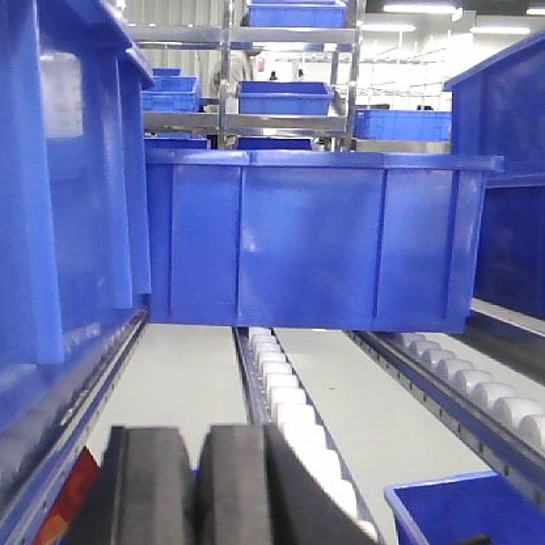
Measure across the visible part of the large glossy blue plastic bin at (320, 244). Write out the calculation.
Physical span: about 16.4 cm
Edges: (319, 326), (323, 153)
Span in pixels = sqrt((323 - 319)^2 + (326 - 153)^2) = 173 px
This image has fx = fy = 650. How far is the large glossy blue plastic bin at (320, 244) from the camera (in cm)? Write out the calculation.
Depth = focal length * physical span / span in pixels = 650 * 16.4 / 173 = 61.6 cm
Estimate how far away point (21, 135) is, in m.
0.245
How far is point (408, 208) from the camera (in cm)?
60.5
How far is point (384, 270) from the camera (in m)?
0.615
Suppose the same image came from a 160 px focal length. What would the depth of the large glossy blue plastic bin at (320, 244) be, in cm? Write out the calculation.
Depth = focal length * physical span / span in pixels = 160 * 16.4 / 173 = 15.2 cm
